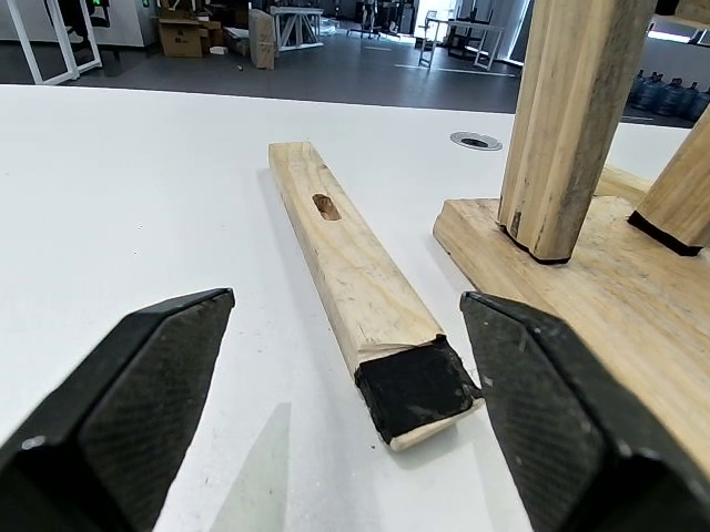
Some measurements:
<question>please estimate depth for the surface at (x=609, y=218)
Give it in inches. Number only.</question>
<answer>8.3</answer>
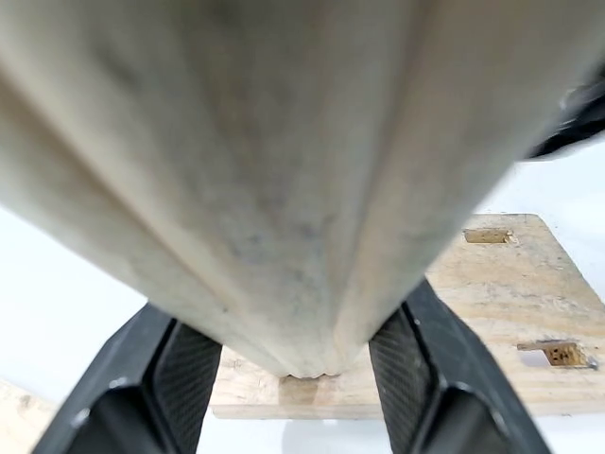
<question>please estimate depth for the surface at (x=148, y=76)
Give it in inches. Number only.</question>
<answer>1.2</answer>
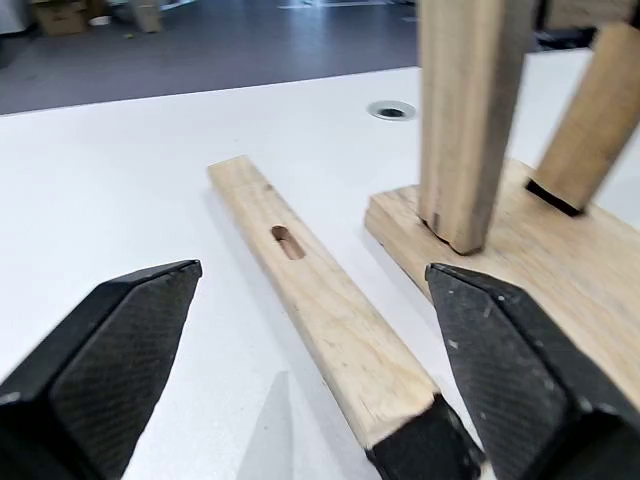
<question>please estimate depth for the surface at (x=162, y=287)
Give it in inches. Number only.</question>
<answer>3.0</answer>
